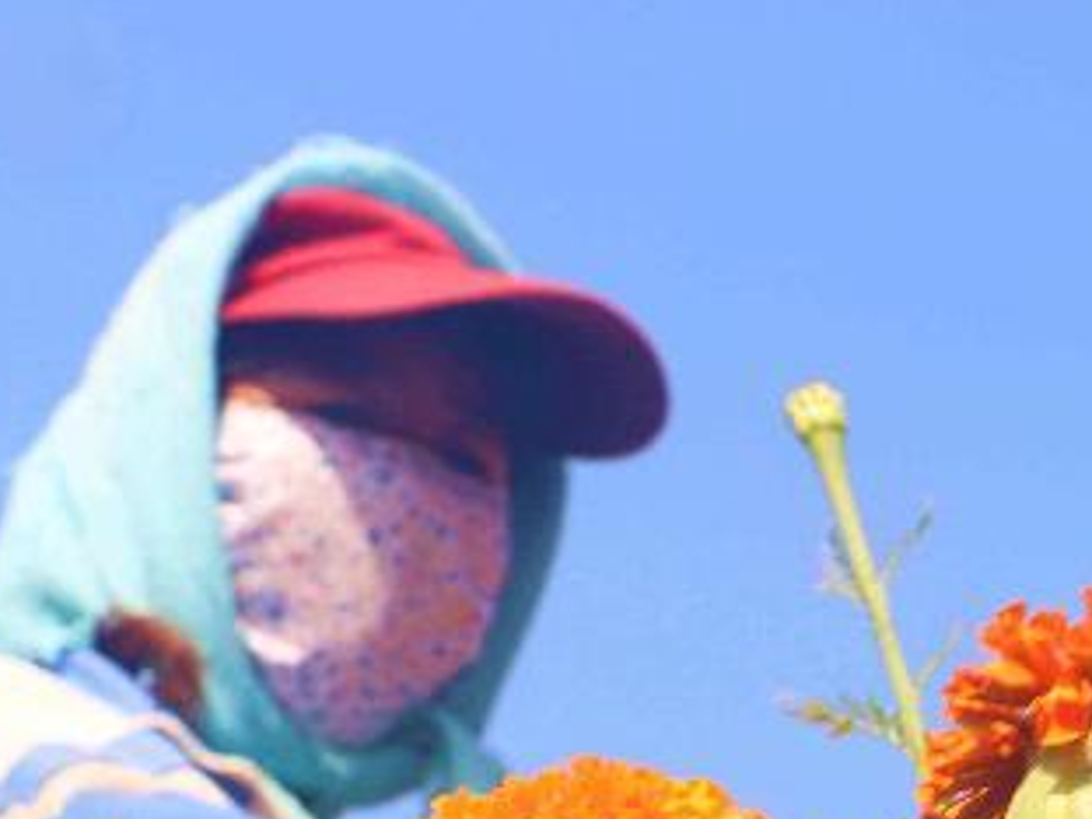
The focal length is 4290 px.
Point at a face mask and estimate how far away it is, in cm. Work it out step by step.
Pixel: (355, 565)
Edge pixels: (257, 397), (421, 701)
Size in the image = √((421 − 257)² + (701 − 397)²) = 345 px
Real size ≈ 12.7 cm
Depth = focal length × real size / size in the image = 4290 × 12.7 / 345 = 157.9 cm
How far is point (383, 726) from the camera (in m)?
1.601
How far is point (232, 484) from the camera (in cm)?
155.5
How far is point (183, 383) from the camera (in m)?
1.537
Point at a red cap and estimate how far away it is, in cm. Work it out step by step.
Pixel: (435, 274)
Edge pixels: (257, 225), (666, 407)
Size in the image = √((666 − 257)² + (407 − 225)²) = 448 px
Real size ≈ 17.7 cm
Depth = focal length × real size / size in the image = 4290 × 17.7 / 448 = 169.5 cm
